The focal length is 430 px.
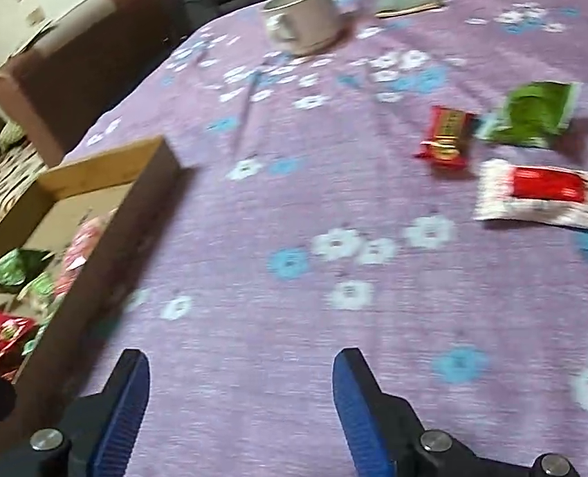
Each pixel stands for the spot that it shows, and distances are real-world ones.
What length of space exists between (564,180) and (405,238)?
0.294ft

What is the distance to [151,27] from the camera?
62.96 inches

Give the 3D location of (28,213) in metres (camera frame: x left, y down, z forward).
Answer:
(0.289, -0.030, 0.401)

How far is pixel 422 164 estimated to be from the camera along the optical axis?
24.9 centimetres

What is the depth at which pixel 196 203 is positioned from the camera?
0.31 meters

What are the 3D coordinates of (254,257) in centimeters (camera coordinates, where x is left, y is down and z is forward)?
(2.3, 1.1, 24.8)

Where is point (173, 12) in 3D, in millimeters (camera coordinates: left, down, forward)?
(491, -989, 1612)

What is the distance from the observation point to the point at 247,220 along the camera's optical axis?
0.27 meters

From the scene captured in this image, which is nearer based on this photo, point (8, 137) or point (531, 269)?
point (531, 269)

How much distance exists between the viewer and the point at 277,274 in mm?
232

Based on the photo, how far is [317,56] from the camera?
0.42 m

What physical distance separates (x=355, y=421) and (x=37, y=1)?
2806 millimetres

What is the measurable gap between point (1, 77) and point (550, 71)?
147.8 cm

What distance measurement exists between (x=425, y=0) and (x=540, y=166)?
32.9cm

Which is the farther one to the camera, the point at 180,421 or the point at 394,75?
the point at 394,75

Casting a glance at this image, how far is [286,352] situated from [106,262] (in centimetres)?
14.7

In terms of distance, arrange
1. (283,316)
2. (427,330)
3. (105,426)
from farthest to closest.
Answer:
(283,316)
(427,330)
(105,426)

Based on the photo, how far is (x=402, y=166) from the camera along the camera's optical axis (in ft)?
0.84

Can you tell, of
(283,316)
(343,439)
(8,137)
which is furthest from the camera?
(8,137)

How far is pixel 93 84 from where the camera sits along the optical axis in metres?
1.38

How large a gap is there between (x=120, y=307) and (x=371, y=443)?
221mm

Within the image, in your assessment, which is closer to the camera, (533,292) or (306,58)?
(533,292)

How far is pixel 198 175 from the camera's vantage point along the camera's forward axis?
0.34 m
